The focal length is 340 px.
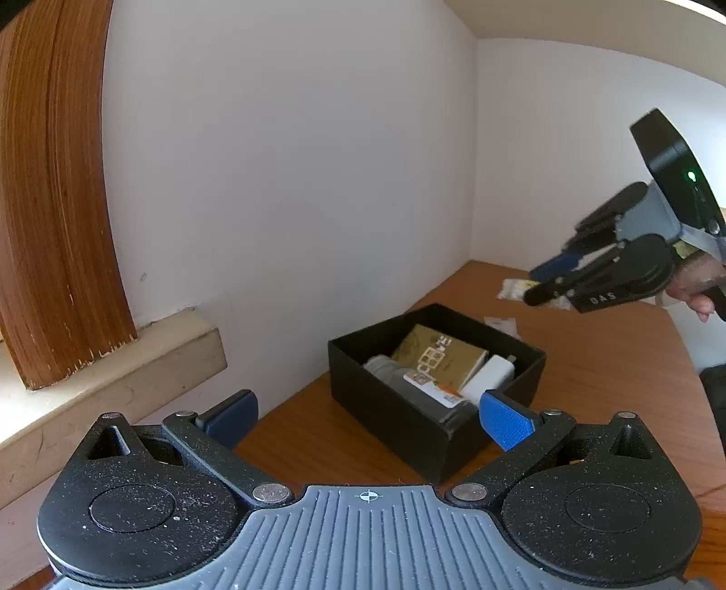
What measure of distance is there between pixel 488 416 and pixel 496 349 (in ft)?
0.604

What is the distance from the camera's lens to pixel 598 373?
310mm

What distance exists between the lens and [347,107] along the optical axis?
25.7 centimetres

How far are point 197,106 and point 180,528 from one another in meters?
0.196

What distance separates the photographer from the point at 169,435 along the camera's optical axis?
0.078 m

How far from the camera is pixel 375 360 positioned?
262 mm

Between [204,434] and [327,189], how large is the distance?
22.8cm

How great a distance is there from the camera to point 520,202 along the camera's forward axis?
565 mm

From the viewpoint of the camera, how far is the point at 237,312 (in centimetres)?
22.1

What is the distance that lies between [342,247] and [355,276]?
1.53 inches

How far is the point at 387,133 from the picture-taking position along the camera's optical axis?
12.43 inches

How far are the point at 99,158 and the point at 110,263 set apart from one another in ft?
0.166

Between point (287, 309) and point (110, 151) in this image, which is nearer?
point (110, 151)

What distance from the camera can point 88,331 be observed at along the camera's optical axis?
12.2 centimetres

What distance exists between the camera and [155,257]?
15.9 centimetres

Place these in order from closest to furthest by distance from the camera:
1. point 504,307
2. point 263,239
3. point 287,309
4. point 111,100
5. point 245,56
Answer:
point 111,100, point 245,56, point 263,239, point 287,309, point 504,307

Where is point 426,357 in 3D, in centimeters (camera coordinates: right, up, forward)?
(5.2, -4.0, 28.4)

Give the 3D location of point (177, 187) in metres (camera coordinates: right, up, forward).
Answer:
(-0.103, 0.068, 0.159)

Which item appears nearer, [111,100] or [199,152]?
[111,100]

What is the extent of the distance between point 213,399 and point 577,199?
618mm

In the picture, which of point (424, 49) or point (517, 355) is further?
point (424, 49)

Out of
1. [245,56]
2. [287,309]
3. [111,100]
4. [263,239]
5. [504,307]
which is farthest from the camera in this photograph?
[504,307]

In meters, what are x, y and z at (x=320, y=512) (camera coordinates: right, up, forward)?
(-0.008, -0.038, 0.056)
